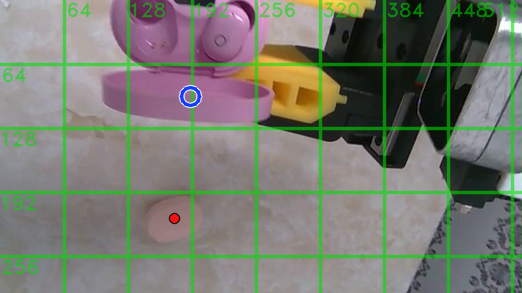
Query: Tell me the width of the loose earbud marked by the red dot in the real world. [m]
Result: ~0.059 metres.
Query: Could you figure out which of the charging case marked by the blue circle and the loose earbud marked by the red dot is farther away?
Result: The loose earbud.
